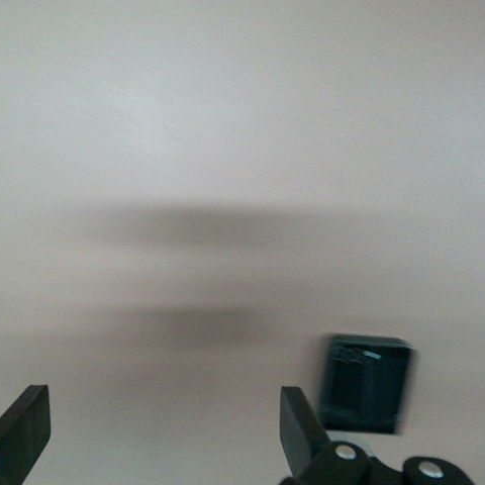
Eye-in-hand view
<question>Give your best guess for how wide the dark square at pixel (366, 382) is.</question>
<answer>Around 6.9 cm across.</answer>
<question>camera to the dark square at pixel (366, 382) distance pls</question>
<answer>Looks like 31.7 cm.</answer>
